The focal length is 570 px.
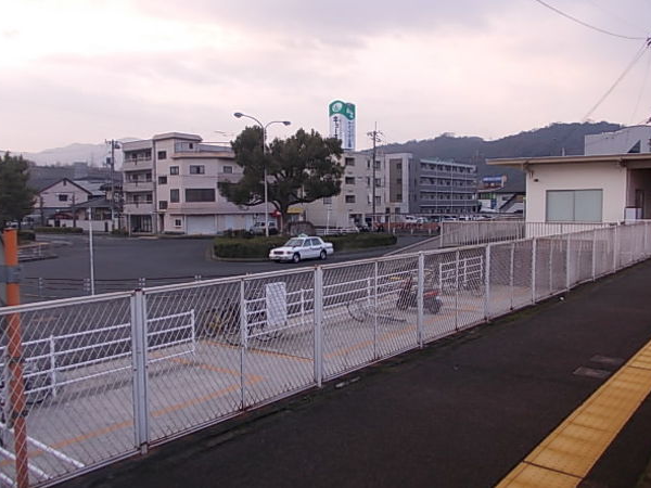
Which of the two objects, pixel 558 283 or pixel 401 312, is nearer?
pixel 401 312

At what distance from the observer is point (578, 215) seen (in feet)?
81.9

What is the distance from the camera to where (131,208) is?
234 feet

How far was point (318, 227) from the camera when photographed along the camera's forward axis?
245ft

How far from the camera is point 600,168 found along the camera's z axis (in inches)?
949

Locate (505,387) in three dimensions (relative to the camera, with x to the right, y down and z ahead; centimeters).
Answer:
(201, 161, 641)

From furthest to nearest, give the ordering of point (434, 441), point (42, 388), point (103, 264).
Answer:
point (103, 264) > point (434, 441) > point (42, 388)

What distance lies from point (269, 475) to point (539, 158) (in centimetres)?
2331

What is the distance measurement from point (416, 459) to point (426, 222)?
247 feet

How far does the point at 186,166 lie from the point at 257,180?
22.5 m

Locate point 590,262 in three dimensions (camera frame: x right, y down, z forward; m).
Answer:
(6.87, 0.49, 14.87)

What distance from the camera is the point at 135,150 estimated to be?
234 ft

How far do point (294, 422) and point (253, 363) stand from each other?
1286mm

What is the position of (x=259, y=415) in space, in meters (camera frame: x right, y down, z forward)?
(-0.64, 1.66, 5.53)

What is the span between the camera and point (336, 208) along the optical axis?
249ft

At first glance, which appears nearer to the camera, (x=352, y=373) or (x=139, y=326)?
(x=139, y=326)

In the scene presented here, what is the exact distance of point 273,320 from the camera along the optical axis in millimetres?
6483

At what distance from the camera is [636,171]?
2450 centimetres

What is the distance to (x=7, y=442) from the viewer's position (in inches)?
194

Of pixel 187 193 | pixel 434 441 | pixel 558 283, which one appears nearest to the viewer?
pixel 434 441

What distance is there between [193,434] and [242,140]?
139ft

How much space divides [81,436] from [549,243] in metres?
10.1

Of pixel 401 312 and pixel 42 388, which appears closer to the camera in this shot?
pixel 42 388
